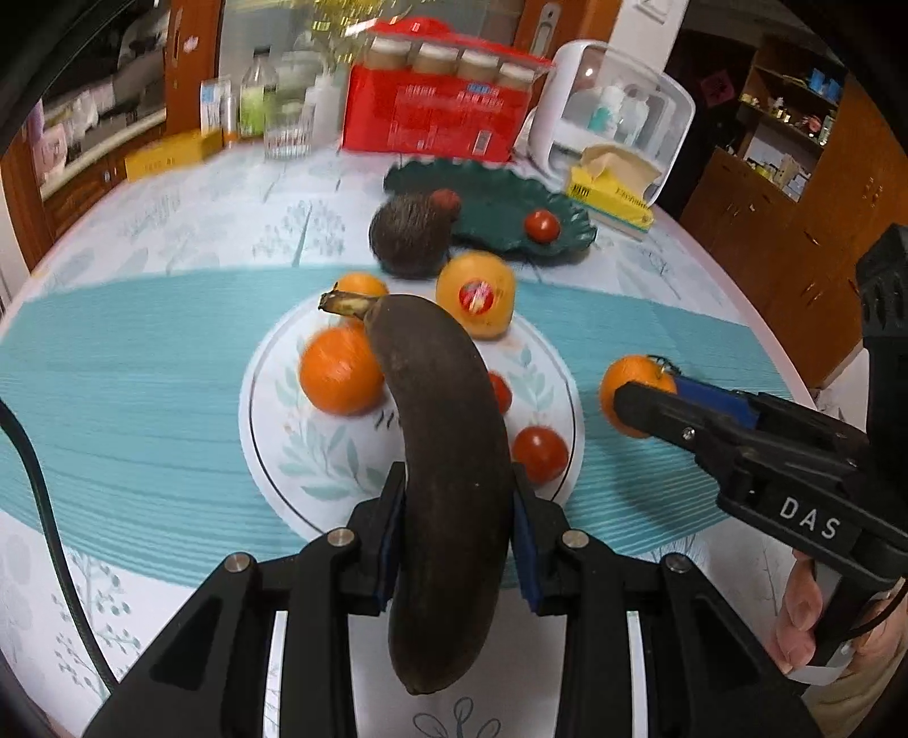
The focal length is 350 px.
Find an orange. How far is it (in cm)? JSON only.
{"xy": [341, 380], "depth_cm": 15.5}
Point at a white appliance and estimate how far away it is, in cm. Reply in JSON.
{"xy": [581, 106], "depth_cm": 47.6}
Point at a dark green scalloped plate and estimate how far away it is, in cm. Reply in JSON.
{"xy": [496, 201], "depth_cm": 37.6}
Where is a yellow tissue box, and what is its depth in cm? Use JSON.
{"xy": [610, 201], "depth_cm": 40.4}
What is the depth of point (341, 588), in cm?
6.7
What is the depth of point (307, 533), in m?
0.138
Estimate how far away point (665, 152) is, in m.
0.442
